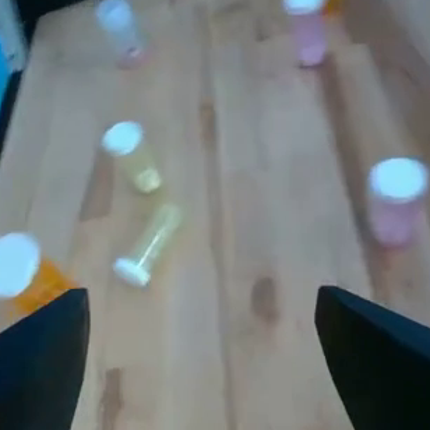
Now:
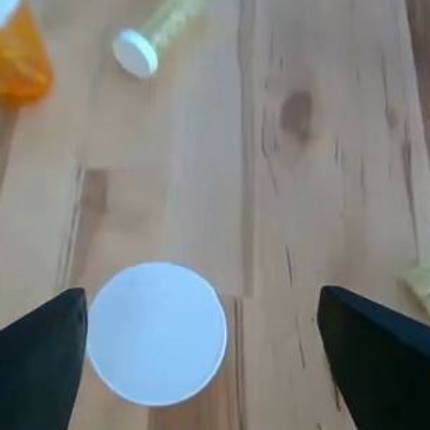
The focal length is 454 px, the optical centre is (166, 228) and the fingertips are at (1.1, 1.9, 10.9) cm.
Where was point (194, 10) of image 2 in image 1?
[176, 224]
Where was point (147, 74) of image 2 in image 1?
[141, 285]
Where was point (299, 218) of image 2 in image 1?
[273, 391]
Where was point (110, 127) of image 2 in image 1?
[120, 331]
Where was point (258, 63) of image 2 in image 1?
[229, 260]
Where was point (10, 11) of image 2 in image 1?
[34, 272]
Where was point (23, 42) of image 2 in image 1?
[47, 285]
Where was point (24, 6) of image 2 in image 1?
[44, 264]
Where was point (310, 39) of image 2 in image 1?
[268, 232]
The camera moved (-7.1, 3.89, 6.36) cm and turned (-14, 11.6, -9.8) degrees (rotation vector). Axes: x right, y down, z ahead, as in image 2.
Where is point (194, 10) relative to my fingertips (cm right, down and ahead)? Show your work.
In image 1: (176, 224)
Lens distortion: small
With the camera's turn undone = (176, 224) rotated by (14, -11.6, 9.8) degrees = (92, 103)
Parallax in x = 92 − 194 = -102 px
Pixels from centre = 92 − 166 = -74 px
Depth = (focal length × move right − pixels from centre × move ahead) ÷ parallax = (454 × (-7.1) − (-74) × 6.36) ÷ (-102) = (-3223.4 − (-470.64)) ÷ (-102) = -2752.76 ÷ (-102) = 27.0 cm
Right of the camera = (x − centre x) × depth ÷ focal length = (194 − 166) × 27.0 ÷ 454 = 1.7 cm
Down from the camera = (y − centre y) × depth ÷ focal length = (10 − 228) × 27.0 ÷ 454 = -13.0 cm
From the fingertips = (right, down, depth) − fingertips = (1.7, -13.0, 27.0) − (1.1, 1.9, 10.9) = (0.6, -14.9, 16.1) cm
Between the fingers? no
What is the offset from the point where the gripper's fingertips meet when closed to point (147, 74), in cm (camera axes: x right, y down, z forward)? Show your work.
In image 1: (141, 285)
Lens distortion: small
With the camera's turn undone = (141, 285) rotated by (14, -11.6, 9.8) degrees = (46, 160)
Parallax in x = 46 − 147 = -101 px
Pixels from centre = 46 − 166 = -120 px
Depth = (focal length × move right − pixels from centre × move ahead) ÷ parallax = (454 × (-7.1) − (-120) × 6.36) ÷ (-101) = (-3223.4 − (-763.2)) ÷ (-101) = -2460.2 ÷ (-101) = 24.4 cm
Right of the camera = (x − centre x) × depth ÷ focal length = (147 − 166) × 24.4 ÷ 454 = -1.0 cm
Down from the camera = (y − centre y) × depth ÷ focal length = (74 − 228) × 24.4 ÷ 454 = -8.3 cm
From the fingertips = (right, down, depth) − fingertips = (-1.0, -8.3, 24.4) − (1.1, 1.9, 10.9) = (-2.1, -10.2, 13.5) cm
Between the fingers? no
